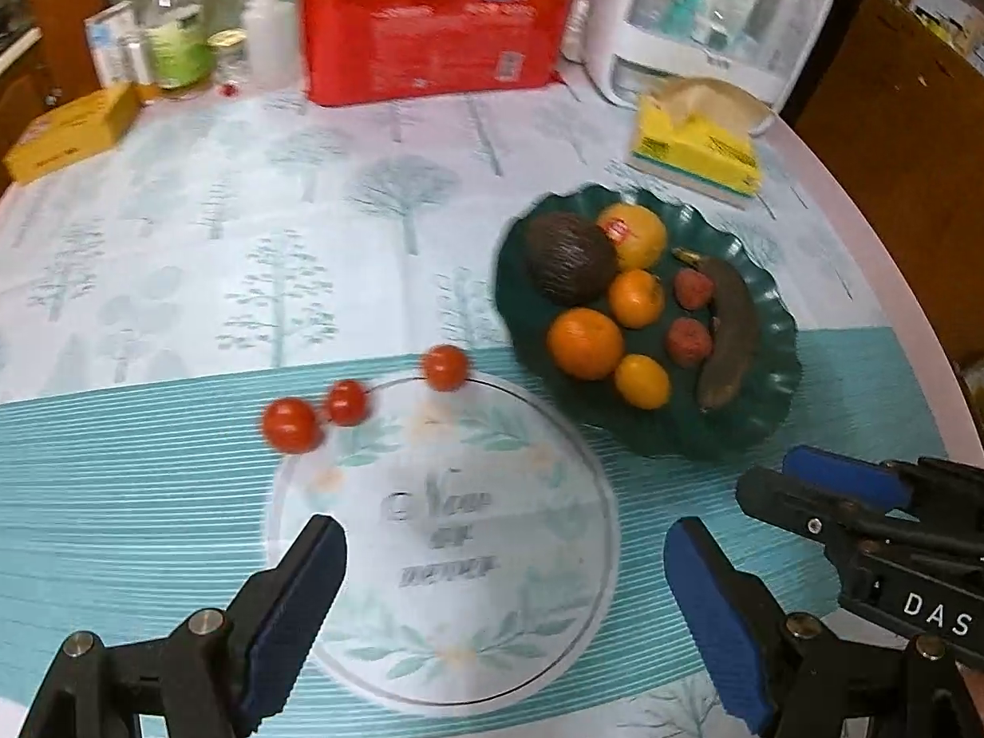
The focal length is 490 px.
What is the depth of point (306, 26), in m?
0.335
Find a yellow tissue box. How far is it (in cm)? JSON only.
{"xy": [690, 130], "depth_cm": 39.0}
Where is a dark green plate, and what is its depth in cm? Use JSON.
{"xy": [677, 428], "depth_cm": 29.1}
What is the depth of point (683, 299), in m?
0.332
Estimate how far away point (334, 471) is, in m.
0.263
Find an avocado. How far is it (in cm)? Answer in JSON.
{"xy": [571, 252], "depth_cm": 29.4}
